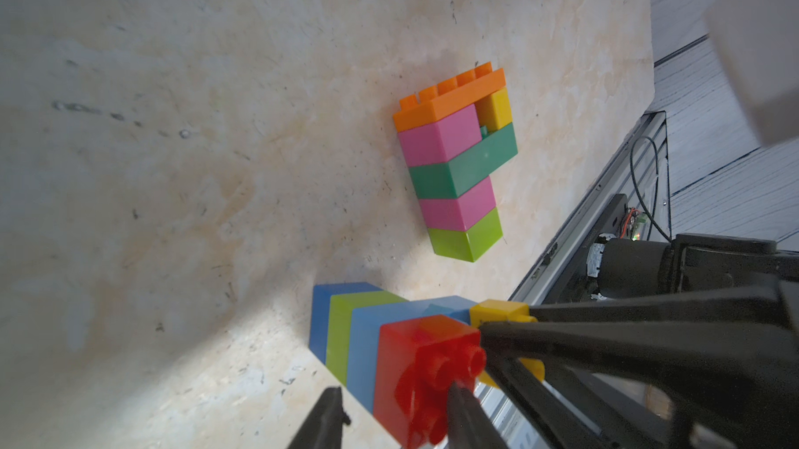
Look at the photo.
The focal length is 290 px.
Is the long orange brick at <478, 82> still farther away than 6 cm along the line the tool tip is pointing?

yes

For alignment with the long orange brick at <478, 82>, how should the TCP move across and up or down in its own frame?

It's 4.7 cm right and 8.2 cm up.

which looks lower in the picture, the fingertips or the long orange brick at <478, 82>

In the picture, the fingertips appear lower than the long orange brick at <478, 82>.

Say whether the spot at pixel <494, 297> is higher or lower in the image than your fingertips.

In the image, the spot at pixel <494, 297> appears higher than the fingertips.

